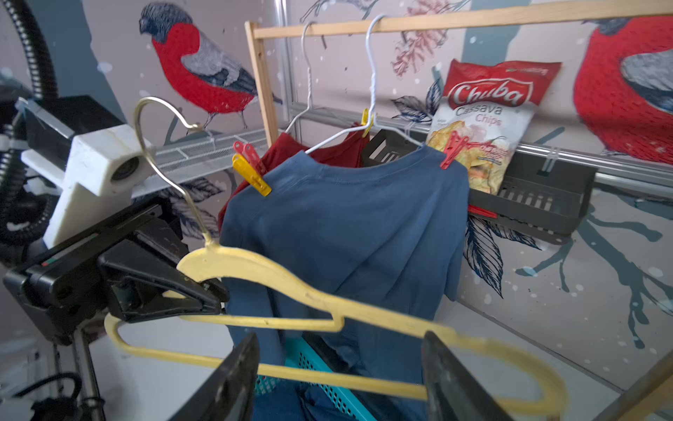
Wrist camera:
Input: Scanning the camera image from right to left, does the yellow clothespin at (242,165) show up earlier than the gripper?
Output: No.
Input: If this photo were mirrored horizontally, on which side of the gripper would the yellow clothespin at (242,165) appear, left or right?
Output: Right.
